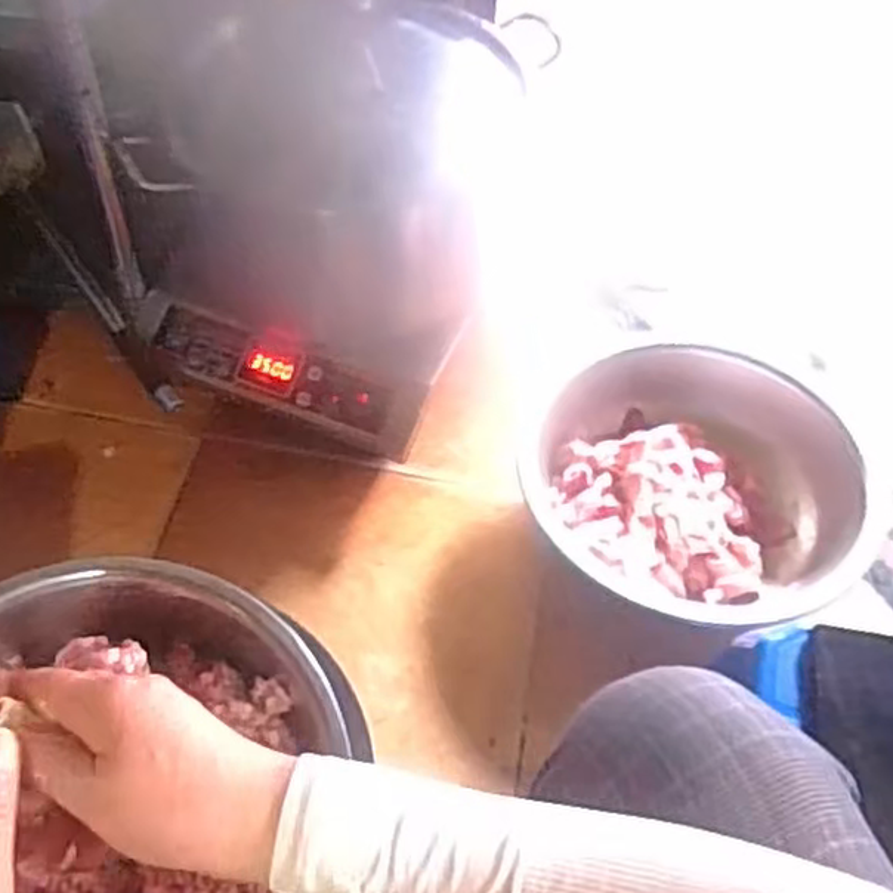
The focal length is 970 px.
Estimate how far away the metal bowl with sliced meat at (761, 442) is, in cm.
99.9
